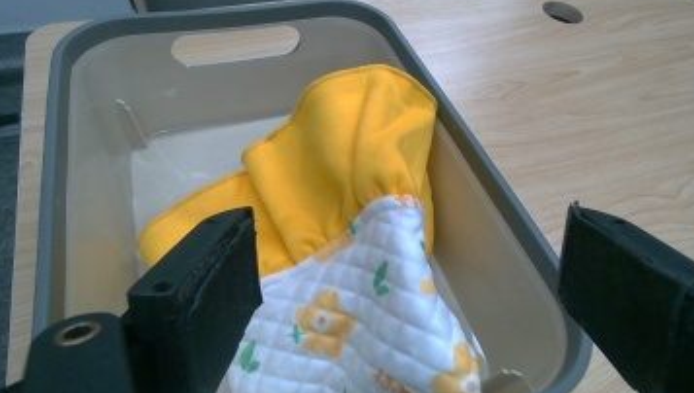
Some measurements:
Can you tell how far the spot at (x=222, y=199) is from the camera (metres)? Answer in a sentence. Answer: I'd estimate 0.243 m.
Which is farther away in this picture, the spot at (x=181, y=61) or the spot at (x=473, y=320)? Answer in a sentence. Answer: The spot at (x=181, y=61) is further away.
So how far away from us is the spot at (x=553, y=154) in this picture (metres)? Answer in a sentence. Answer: I'd say 0.342 m.
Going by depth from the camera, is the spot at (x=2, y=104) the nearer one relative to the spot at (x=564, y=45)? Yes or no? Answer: no
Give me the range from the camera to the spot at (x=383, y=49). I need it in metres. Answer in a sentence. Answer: It's 0.285 m away.
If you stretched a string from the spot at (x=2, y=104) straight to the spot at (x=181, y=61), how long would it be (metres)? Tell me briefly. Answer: approx 1.154 m
